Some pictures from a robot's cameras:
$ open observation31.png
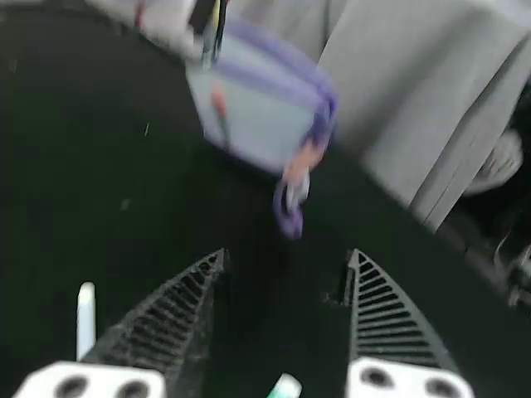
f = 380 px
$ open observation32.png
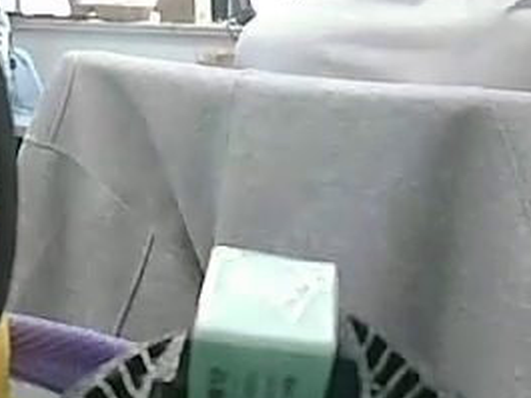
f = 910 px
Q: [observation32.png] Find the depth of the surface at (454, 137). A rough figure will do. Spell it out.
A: sixty centimetres
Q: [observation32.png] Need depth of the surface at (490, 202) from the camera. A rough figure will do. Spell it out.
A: fifty-nine centimetres
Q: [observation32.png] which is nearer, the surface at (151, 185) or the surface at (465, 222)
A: the surface at (465, 222)
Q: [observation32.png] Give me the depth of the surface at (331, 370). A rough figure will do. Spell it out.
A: twelve centimetres
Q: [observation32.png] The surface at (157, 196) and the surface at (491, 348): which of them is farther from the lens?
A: the surface at (157, 196)
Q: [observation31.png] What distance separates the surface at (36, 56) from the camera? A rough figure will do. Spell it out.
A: forty-five centimetres
